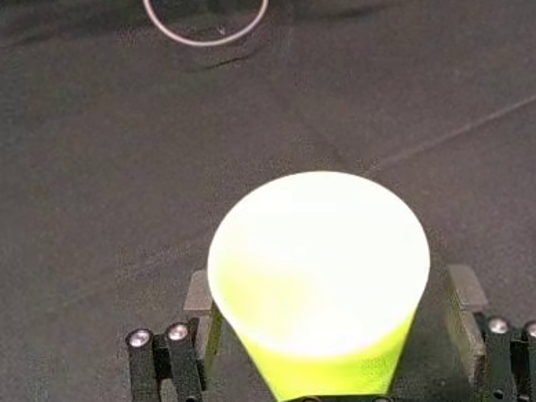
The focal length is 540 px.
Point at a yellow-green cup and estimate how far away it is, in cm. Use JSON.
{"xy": [321, 255], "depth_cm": 18.8}
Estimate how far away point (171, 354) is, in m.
0.151
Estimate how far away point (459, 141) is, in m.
0.305
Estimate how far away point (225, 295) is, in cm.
16.0
